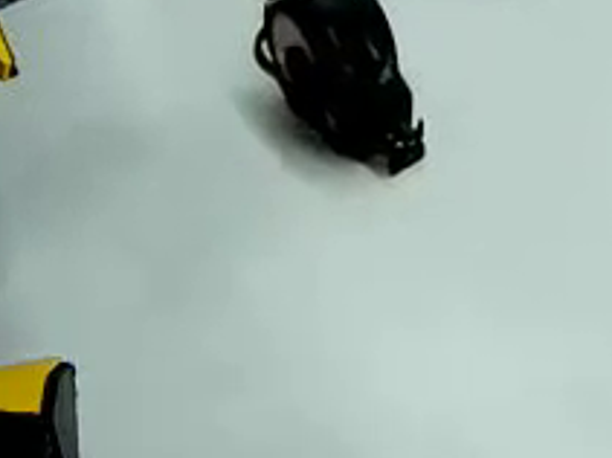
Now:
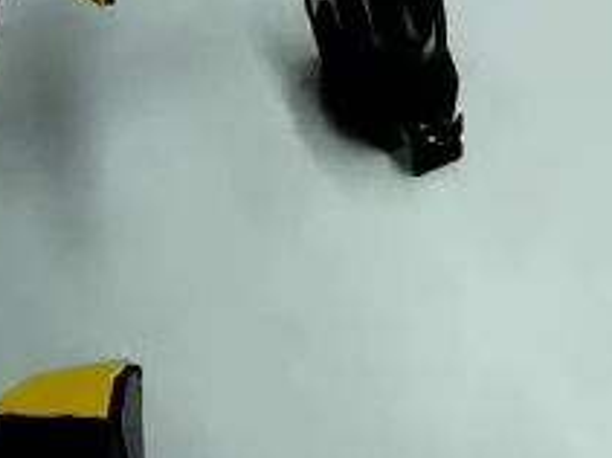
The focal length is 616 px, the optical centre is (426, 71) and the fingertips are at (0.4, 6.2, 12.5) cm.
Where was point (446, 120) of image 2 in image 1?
[408, 127]
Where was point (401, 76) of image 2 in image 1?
[369, 96]
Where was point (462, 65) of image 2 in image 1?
[412, 83]
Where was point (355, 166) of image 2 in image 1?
[336, 179]
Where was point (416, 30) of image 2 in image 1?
[379, 55]
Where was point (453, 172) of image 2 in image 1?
[422, 173]
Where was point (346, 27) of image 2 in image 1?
[319, 63]
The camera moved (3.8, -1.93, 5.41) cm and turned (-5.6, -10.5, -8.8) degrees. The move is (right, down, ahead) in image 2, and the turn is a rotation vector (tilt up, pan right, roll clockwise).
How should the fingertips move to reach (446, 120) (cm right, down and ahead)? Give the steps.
Same point in image 1: (408, 127)
Lens distortion: small
Without the rotation = (408, 127) rotated by (5.6, 10.5, 8.8) degrees = (517, 72)
Disparity in x = 517 − 446 = 71 px
Pixels from centre = 517 − 426 = 91 px
Depth = (focal length × move right − pixels from centre × move ahead) ÷ disparity = (616 × 3.8 − 91 × 5.41) ÷ 71 = (2340.8 − 492.31) ÷ 71 = 1848.49 ÷ 71 = 26.0 cm
Right of the camera = (x − centre x) × depth ÷ focal length = (446 − 426) × 26.0 ÷ 616 = 0.8 cm
Down from the camera = (y − centre y) × depth ÷ focal length = (120 − 71) × 26.0 ÷ 616 = 2.1 cm
Offset = (right, down, depth) − fingertips = (0.8, 2.1, 26.0) − (0.4, 6.2, 12.5) = (0.4, -4.1, 13.5) cm
Between the fingers? no
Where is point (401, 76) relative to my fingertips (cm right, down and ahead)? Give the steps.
Same point in image 1: (369, 96)
Lens distortion: small
Without the rotation = (369, 96) rotated by (5.6, 10.5, 8.8) degrees = (483, 35)
Disparity in x = 483 − 401 = 82 px
Pixels from centre = 483 − 426 = 57 px
Depth = (focal length × move right − pixels from centre × move ahead) ÷ disparity = (616 × 3.8 − 57 × 5.41) ÷ 82 = (2340.8 − 308.37) ÷ 82 = 2032.43 ÷ 82 = 24.8 cm
Right of the camera = (x − centre x) × depth ÷ focal length = (401 − 426) × 24.8 ÷ 616 = -1.0 cm
Down from the camera = (y − centre y) × depth ÷ focal length = (76 − 71) × 24.8 ÷ 616 = 0.2 cm
Offset = (right, down, depth) − fingertips = (-1.0, 0.2, 24.8) − (0.4, 6.2, 12.5) = (-1.4, -6.0, 12.3) cm
Between the fingers? no
